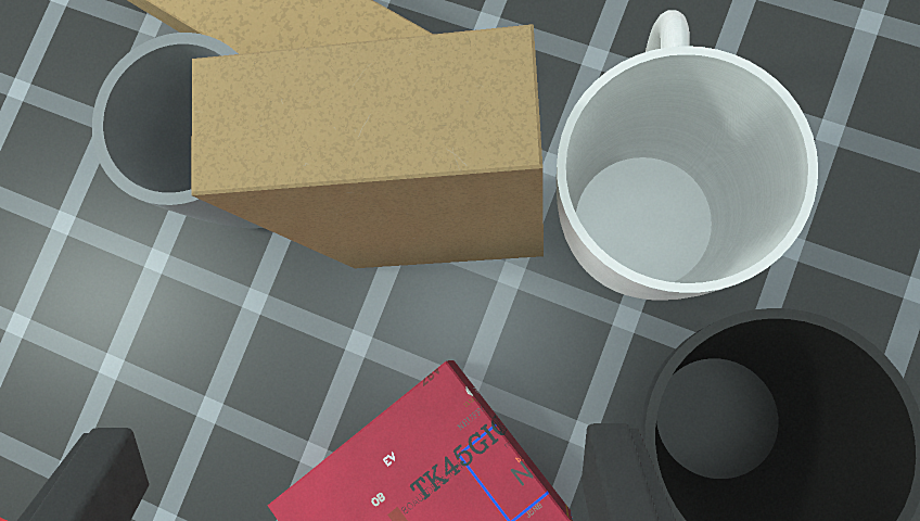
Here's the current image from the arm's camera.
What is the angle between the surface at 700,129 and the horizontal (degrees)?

85

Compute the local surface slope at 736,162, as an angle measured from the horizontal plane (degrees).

85

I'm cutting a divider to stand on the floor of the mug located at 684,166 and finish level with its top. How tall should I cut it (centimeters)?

10

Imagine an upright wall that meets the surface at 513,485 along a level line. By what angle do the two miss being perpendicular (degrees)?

0

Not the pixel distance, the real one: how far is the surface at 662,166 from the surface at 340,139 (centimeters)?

19

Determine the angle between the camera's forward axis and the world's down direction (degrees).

10

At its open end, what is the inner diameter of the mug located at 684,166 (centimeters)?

8

